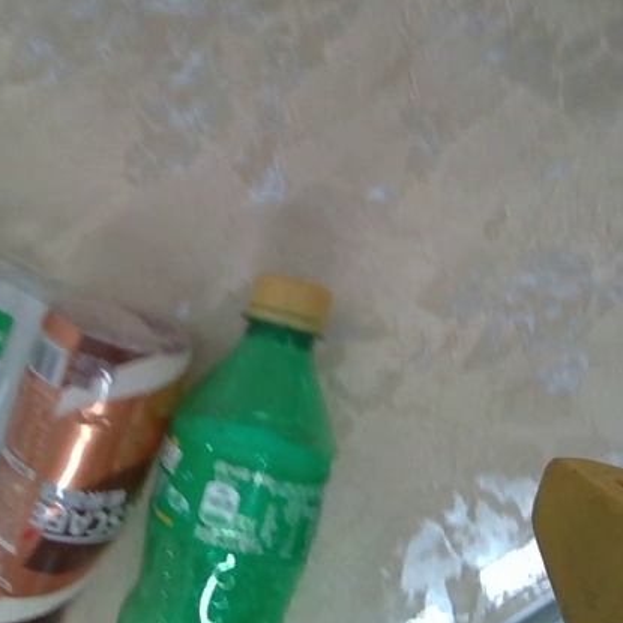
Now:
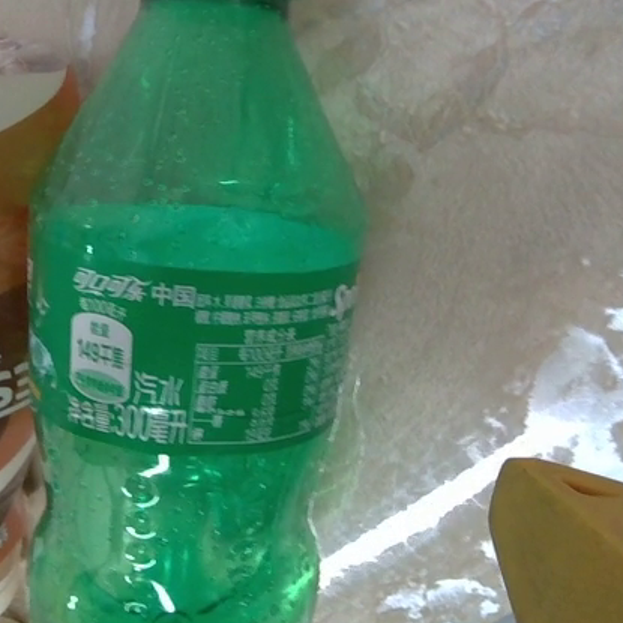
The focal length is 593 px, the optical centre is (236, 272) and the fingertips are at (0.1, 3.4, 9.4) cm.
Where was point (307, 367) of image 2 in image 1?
[309, 522]
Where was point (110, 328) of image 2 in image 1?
[228, 490]
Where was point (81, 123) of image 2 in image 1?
[211, 386]
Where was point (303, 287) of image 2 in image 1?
[313, 481]
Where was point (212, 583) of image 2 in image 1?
out of view
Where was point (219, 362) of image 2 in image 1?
[275, 514]
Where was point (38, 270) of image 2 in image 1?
[187, 457]
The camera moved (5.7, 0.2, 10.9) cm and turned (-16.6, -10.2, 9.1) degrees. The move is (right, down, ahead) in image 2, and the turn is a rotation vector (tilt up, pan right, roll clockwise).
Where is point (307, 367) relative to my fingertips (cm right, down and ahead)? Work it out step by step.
Same point in image 1: (309, 522)
Lens distortion: small
Corrected for the turn = (309, 522) rotated by (16.6, 10.2, -9.1) degrees = (435, 321)
Disparity in x = 435 − 307 = 128 px
Pixels from centre = 435 − 236 = 199 px
Depth = (focal length × move right − pixels from centre × move ahead) / disparity = (593 × 5.7 − 199 × 10.9) / 128 = (3380.1 − 2169.1) / 128 = 1211 / 128 = 9.5 cm
Right of the camera = (x − centre x) × depth / focal length = (307 − 236) × 9.5 / 593 = 1.1 cm
Down from the camera = (y − centre y) × depth / focal length = (367 − 272) × 9.5 / 593 = 1.5 cm
From the fingertips = (right, down, depth) − fingertips = (1.1, 1.5, 9.5) − (0.1, 3.4, 9.4) = (1.0, -1.9, 0.1) cm
Between the fingers? maybe
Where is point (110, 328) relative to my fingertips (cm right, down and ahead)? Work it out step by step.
Same point in image 1: (228, 490)
Lens distortion: small
Corrected for the turn = (228, 490) rotated by (16.6, 10.2, -9.1) degrees = (352, 302)
Disparity in x = 352 − 110 = 242 px
Pixels from centre = 352 − 236 = 116 px
Depth = (focal length × move right − pixels from centre × move ahead) / disparity = (593 × 5.7 − 116 × 10.9) / 242 = (3380.1 − 1264.4) / 242 = 2115.7 / 242 = 8.7 cm
Right of the camera = (x − centre x) × depth / focal length = (110 − 236) × 8.7 / 593 = -1.8 cm
Down from the camera = (y − centre y) × depth / focal length = (328 − 272) × 8.7 / 593 = 0.8 cm
From the fingertips = (right, down, depth) − fingertips = (-1.8, 0.8, 8.7) − (0.1, 3.4, 9.4) = (-1.9, -2.6, -0.7) cm
Between the fingers? no
